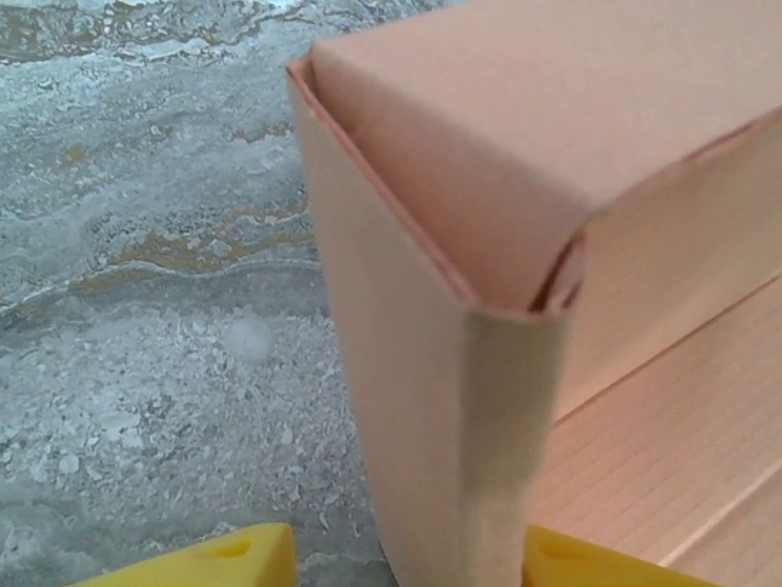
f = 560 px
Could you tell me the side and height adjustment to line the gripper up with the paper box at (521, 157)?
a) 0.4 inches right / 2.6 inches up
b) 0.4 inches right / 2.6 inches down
a
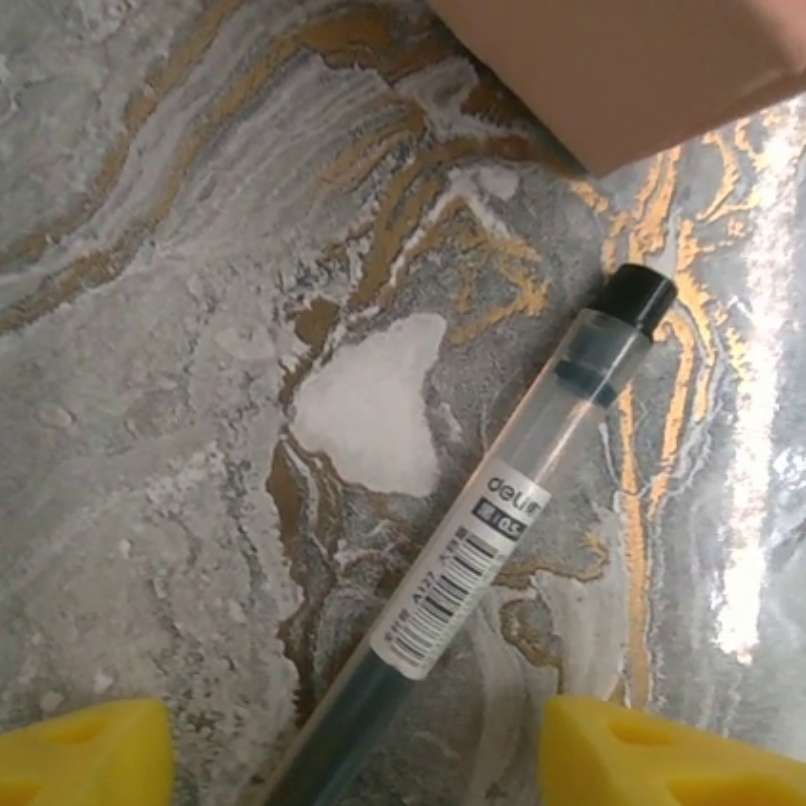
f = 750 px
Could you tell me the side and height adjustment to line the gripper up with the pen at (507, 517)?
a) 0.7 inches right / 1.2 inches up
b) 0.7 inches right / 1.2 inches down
a
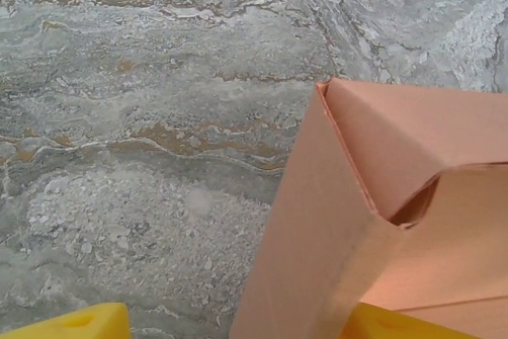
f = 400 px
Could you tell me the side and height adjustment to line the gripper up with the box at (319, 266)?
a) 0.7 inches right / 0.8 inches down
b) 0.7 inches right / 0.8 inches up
b
